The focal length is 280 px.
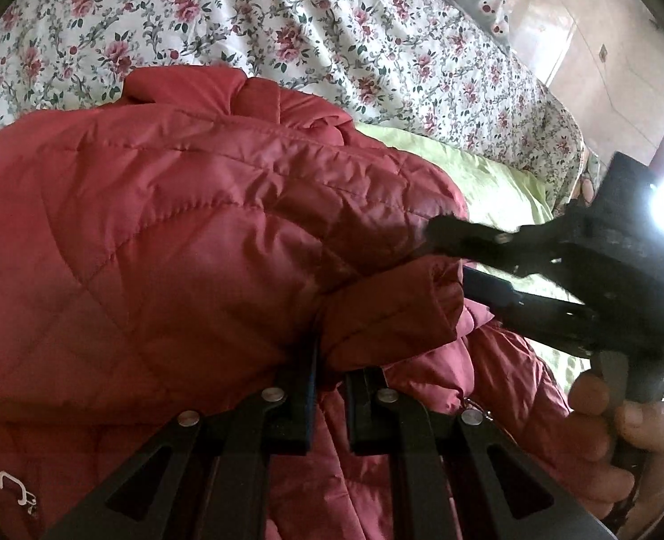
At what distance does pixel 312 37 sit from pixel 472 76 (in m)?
0.347

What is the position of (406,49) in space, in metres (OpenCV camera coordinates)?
(0.116, -0.341, 0.315)

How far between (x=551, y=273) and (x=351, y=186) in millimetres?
106

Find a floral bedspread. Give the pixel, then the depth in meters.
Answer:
[298, 36], 0.243 meters

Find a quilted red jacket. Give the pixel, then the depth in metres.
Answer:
[172, 228], 0.109 metres

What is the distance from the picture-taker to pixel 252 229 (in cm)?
12.4

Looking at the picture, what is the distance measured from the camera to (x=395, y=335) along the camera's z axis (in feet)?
0.326

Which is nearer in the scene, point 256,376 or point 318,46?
point 256,376

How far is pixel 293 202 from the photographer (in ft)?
0.437

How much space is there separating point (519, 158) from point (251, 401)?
80.6cm

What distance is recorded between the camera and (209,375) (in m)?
0.107

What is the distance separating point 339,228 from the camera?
0.133m

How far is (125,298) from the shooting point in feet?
0.315

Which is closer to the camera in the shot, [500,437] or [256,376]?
[500,437]

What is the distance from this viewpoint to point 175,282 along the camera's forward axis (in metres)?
0.104

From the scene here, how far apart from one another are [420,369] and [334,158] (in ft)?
0.454

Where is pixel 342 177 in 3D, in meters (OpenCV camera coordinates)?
(0.005, -0.049, 0.141)

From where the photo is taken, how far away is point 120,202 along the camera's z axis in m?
0.099

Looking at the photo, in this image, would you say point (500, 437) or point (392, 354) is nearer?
point (500, 437)
